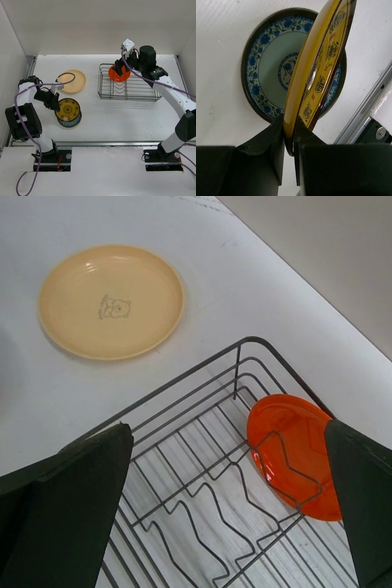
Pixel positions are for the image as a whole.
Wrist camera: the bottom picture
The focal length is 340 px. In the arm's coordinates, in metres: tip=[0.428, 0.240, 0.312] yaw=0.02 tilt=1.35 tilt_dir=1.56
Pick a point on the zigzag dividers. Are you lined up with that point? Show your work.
Zigzag dividers: pixel (189, 513)
Spot straight below the gripper: (199, 510)
Error right in the image ~ -0.011 m
Error up in the image ~ -0.004 m
Image right, in the arm's axes = (cos(yaw), sin(yaw)) = (cos(0.02), sin(0.02)) = (1.000, 0.020)
Image up, in the arm's axes = (-sin(yaw), cos(yaw)) = (-0.020, 1.000)
Move = error right * image right + error up * image up = -0.011 * (1.000, 0.020) + (-0.004) * (-0.020, 1.000) = (-0.011, -0.004) m
Target = tip + move = (0.428, 0.240) + (-0.011, -0.004) = (0.417, 0.236) m
Distance to move = sqrt((-0.011)**2 + (-0.004)**2) = 0.012 m
Lined up (within 0.02 m)? 0.012 < 0.02, so yes
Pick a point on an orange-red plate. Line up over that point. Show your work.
Orange-red plate: pixel (294, 451)
Spot straight below the gripper: (199, 510)
Error right in the image ~ 0.096 m
Error up in the image ~ 0.052 m
Image right, in the arm's axes = (cos(yaw), sin(yaw)) = (cos(0.02), sin(0.02)) = (1.000, 0.020)
Image up, in the arm's axes = (-sin(yaw), cos(yaw)) = (-0.020, 1.000)
Move = error right * image right + error up * image up = 0.096 * (1.000, 0.020) + 0.052 * (-0.020, 1.000) = (0.095, 0.054) m
Target = tip + move = (0.428, 0.240) + (0.095, 0.054) = (0.523, 0.294) m
Distance to move = sqrt(0.095**2 + 0.054**2) = 0.109 m
Already lined up (within 0.02 m)? 0.109 >= 0.02, so no
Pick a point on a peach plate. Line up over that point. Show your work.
Peach plate: pixel (110, 302)
Spot straight below the gripper: (199, 510)
Error right in the image ~ -0.144 m
Error up in the image ~ 0.285 m
Image right, in the arm's axes = (cos(yaw), sin(yaw)) = (cos(0.02), sin(0.02)) = (1.000, 0.020)
Image up, in the arm's axes = (-sin(yaw), cos(yaw)) = (-0.020, 1.000)
Move = error right * image right + error up * image up = -0.144 * (1.000, 0.020) + 0.285 * (-0.020, 1.000) = (-0.150, 0.282) m
Target = tip + move = (0.428, 0.240) + (-0.150, 0.282) = (0.278, 0.522) m
Distance to move = sqrt((-0.150)**2 + 0.282**2) = 0.319 m
Already lined up (within 0.02 m)? 0.319 >= 0.02, so no
